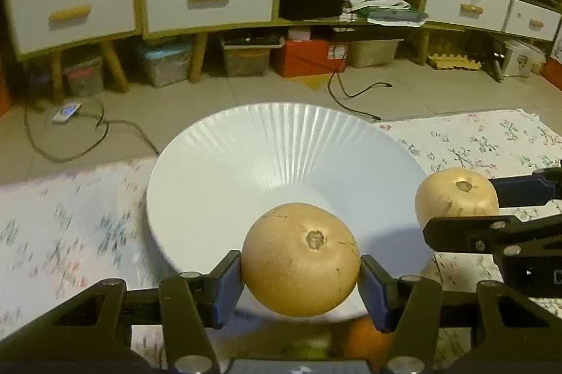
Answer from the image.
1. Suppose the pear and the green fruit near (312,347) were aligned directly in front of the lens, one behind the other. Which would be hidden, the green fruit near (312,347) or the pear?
the green fruit
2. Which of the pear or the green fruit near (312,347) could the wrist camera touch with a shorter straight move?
the pear
